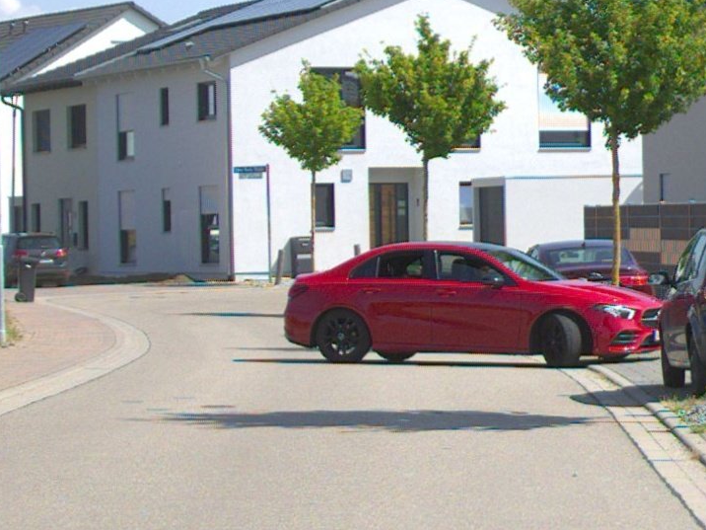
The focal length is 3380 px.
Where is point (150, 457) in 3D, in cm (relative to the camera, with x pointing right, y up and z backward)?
(-130, -123, -2189)

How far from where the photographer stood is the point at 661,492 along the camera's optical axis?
19282 mm

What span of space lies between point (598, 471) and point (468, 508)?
9.21 feet

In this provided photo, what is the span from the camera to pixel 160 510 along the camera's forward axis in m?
18.0

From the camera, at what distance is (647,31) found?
145ft

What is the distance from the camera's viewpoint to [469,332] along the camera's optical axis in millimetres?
38857

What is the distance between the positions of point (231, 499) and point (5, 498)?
1242 mm

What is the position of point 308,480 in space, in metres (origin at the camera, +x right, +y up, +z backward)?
(-0.26, -1.26, -20.11)

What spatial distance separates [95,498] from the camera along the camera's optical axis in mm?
18617

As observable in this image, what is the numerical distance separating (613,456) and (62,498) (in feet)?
16.0

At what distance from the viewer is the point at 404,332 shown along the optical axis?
39.1m

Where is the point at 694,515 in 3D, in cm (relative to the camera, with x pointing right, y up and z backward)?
(181, -132, -1781)

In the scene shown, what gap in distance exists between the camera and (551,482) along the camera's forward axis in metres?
20.0

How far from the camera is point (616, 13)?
44478mm

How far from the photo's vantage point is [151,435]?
23929 millimetres
